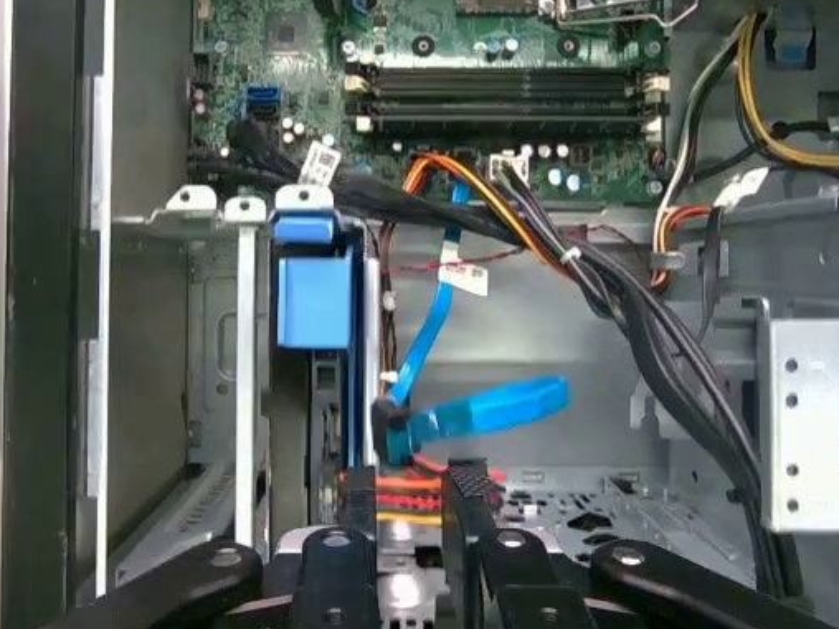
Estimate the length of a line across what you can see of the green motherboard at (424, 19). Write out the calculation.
Physical size ≈ 23.6 cm
Endpoints: (196, 18), (655, 22)
Size in the image = √((655 − 196)² + (22 − 18)²) = 459 px
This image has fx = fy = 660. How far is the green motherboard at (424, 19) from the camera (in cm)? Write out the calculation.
Distance from the camera = focal length × physical size ÷ size in the image = 660 × 23.6 ÷ 459 = 33.9 cm
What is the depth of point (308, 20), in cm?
34.0
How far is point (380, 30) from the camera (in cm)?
33.9
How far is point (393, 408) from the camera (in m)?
0.206
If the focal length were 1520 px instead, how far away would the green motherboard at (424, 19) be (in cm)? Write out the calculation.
Distance from the camera = focal length × physical size ÷ size in the image = 1520 × 23.6 ÷ 459 = 78.2 cm
